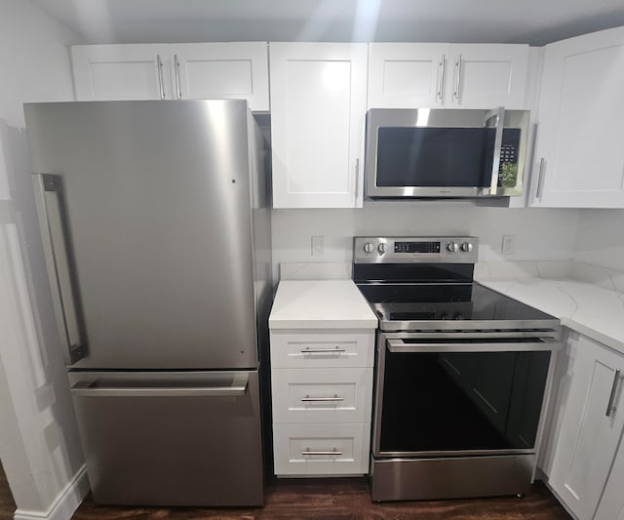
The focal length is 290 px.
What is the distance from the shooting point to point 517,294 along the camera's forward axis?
1.60 meters

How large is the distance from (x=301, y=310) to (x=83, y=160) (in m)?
1.04

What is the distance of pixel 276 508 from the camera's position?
4.58ft

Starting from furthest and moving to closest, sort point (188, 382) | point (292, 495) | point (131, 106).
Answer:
1. point (292, 495)
2. point (188, 382)
3. point (131, 106)

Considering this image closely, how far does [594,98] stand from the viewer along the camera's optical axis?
138cm

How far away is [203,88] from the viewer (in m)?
1.45

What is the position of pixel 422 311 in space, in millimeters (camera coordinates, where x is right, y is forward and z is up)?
(529, 1386, -247)

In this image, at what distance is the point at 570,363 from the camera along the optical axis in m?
1.27

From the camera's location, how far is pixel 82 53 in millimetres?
1416

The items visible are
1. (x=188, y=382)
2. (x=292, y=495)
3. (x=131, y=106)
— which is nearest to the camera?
(x=131, y=106)

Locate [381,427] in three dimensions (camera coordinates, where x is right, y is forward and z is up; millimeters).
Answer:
(323, 1344, -777)

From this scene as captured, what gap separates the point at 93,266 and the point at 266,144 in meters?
1.04

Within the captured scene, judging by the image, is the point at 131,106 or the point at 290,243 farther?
the point at 290,243

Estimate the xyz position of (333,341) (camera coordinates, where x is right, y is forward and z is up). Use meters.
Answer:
(0.10, 1.31, -0.37)

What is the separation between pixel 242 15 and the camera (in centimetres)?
134

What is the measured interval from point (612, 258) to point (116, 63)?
2.90m

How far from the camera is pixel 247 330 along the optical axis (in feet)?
3.92

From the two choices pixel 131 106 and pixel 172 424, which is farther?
pixel 172 424

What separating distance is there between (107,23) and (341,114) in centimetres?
121

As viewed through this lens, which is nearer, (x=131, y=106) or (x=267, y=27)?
(x=131, y=106)

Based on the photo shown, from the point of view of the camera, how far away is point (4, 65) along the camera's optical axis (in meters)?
1.13

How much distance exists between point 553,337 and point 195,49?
83.9 inches

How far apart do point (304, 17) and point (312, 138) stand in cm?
53
